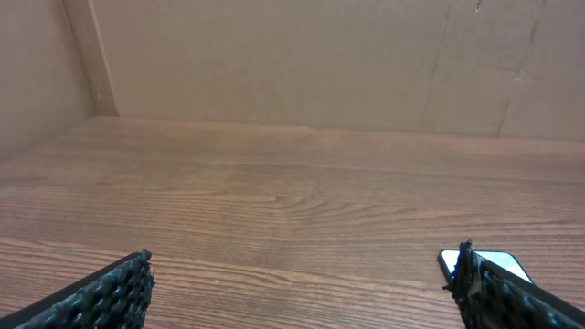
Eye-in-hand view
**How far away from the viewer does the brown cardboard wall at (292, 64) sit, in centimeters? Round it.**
57 centimeters

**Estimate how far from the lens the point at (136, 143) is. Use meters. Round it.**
0.56 meters

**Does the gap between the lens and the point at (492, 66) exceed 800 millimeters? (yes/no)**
No

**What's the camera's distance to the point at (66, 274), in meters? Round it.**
0.30 meters

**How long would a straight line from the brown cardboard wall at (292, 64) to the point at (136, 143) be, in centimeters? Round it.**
33 centimeters

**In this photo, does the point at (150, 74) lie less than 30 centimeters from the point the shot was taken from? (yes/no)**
No

